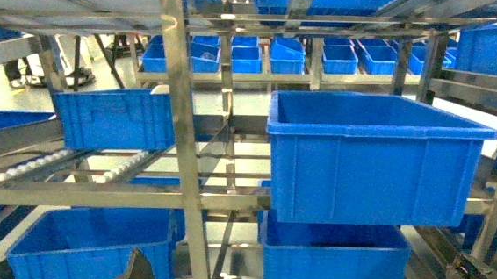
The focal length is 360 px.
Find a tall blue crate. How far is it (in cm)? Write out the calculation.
Position in the image: (116, 119)
Edges: (114, 90), (114, 148)
Apparent size = 148 - 90 = 58 px
True size ≈ 16.2 cm
Distance from the camera = focal length * true size / apparent size = 360 * 16.2 / 58 = 100.6 cm
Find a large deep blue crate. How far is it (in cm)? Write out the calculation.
Position in the image: (360, 159)
Edges: (271, 155), (476, 161)
Apparent size = sqrt((476 - 271)^2 + (161 - 155)^2) = 205 px
True size ≈ 33.3 cm
Distance from the camera = focal length * true size / apparent size = 360 * 33.3 / 205 = 58.5 cm
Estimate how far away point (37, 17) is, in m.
0.886
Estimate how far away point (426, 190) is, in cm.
58.9
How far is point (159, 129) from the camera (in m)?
1.014
